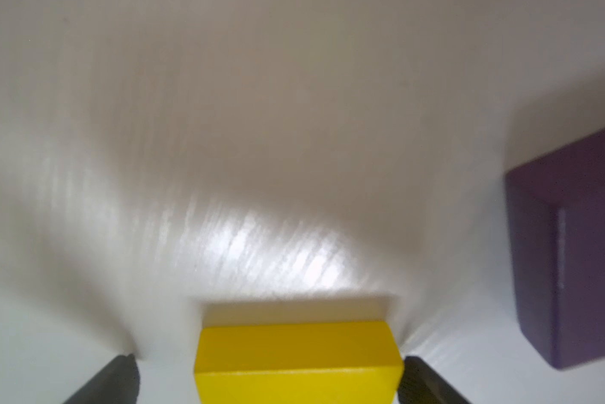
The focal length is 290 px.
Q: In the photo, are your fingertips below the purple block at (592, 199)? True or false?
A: true
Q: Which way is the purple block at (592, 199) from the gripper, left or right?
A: right
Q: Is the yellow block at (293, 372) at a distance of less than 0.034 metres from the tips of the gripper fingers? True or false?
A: true
